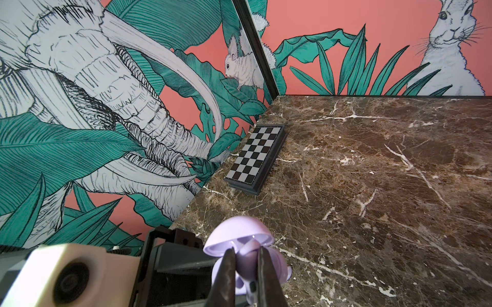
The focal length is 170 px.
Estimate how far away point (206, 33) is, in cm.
58.3
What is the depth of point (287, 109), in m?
0.712
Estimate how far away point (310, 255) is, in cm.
35.9
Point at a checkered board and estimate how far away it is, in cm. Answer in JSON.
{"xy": [246, 175], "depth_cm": 53.3}
